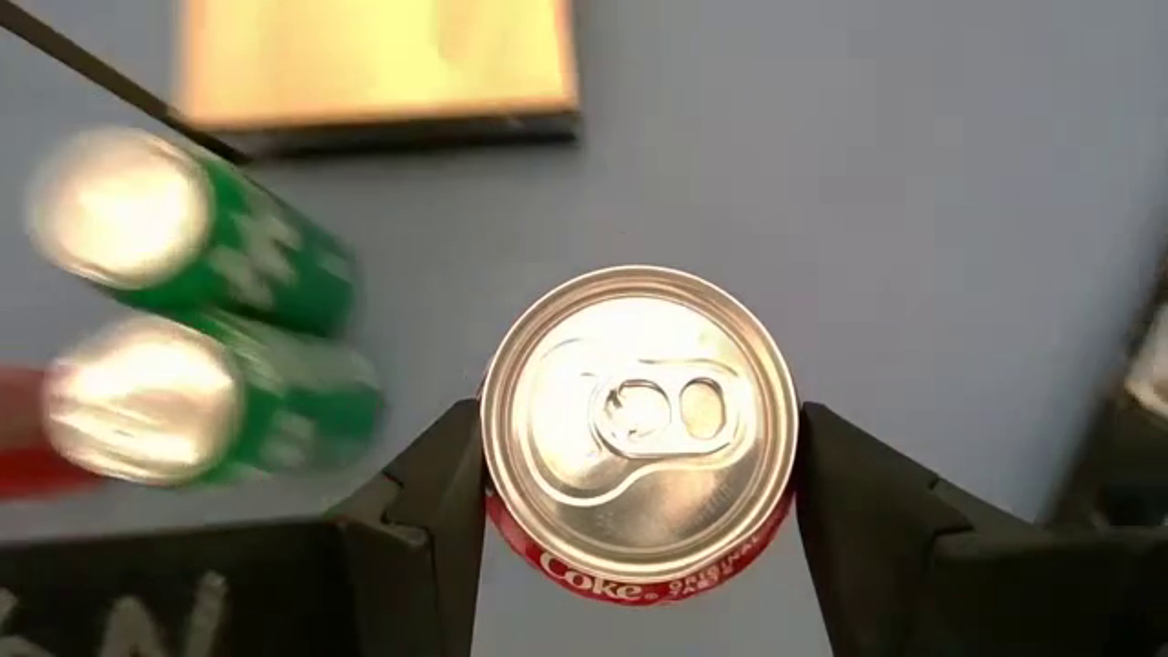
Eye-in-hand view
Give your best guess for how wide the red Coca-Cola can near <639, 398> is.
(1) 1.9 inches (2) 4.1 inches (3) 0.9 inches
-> 1
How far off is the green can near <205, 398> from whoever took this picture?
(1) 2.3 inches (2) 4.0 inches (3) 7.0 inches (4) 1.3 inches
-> 3
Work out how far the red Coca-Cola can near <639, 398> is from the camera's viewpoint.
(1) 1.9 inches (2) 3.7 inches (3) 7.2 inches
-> 2
